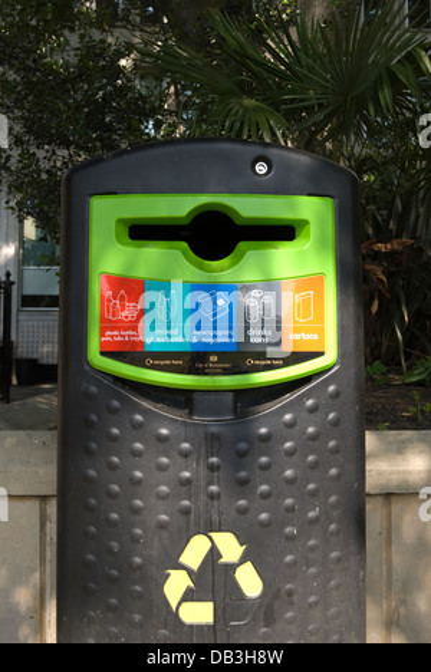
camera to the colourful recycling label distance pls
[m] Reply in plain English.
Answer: It's about 1.94 metres away.
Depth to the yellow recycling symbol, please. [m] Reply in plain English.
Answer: 1.92 metres, roughly.
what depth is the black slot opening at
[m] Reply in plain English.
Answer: Roughly 2.02 metres.
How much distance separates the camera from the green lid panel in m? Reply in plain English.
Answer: It's about 1.93 metres away.
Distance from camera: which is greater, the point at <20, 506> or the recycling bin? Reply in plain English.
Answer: The point at <20, 506> is farther.
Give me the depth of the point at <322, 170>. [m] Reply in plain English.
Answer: Around 1.99 metres.
